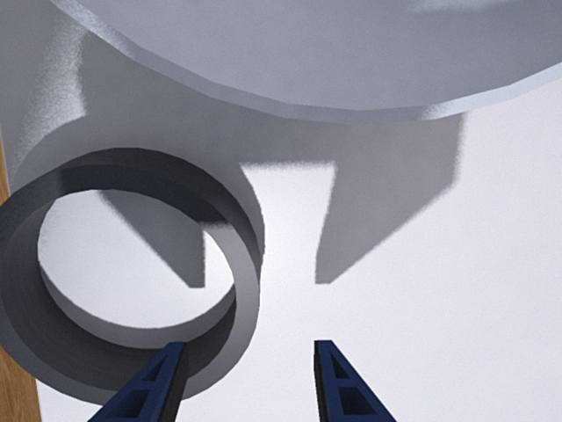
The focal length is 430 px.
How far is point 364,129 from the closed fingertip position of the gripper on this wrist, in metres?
0.085

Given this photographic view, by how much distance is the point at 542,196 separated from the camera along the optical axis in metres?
0.157

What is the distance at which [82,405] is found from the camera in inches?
7.27

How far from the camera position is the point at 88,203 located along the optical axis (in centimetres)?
15.3

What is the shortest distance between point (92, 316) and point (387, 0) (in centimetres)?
15.3

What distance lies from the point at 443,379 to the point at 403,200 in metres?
0.086

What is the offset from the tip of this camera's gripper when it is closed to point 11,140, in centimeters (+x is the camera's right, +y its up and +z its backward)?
(-8.1, 7.1, -0.4)

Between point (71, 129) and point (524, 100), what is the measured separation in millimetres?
154

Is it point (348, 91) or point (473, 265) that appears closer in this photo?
point (348, 91)

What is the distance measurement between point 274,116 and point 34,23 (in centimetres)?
8.0

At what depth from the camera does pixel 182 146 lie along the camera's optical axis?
147 mm

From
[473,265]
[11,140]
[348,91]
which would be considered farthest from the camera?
[473,265]

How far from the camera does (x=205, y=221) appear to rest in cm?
13.1

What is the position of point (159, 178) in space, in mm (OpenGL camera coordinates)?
(-36, 9, -126)

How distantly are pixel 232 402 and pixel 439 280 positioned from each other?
102mm

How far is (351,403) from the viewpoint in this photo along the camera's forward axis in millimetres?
116

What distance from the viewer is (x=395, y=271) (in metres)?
0.166

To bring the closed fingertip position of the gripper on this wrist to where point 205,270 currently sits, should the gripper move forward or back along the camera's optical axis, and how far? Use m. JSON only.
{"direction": "forward", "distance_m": 0.023}

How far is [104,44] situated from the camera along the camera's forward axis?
0.444 feet

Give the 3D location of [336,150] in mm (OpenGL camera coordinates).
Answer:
(19, 21, -149)

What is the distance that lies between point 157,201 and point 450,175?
10.6 centimetres

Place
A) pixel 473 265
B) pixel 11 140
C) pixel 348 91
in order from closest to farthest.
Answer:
pixel 348 91 → pixel 11 140 → pixel 473 265

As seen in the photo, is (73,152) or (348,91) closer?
(348,91)

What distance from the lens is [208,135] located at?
14.6cm

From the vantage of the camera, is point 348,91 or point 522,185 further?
point 522,185

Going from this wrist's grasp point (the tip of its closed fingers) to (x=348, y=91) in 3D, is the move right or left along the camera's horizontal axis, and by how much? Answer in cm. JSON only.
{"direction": "right", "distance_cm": 2.5}

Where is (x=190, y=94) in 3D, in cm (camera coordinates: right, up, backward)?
(-3.0, 3.8, -14.1)
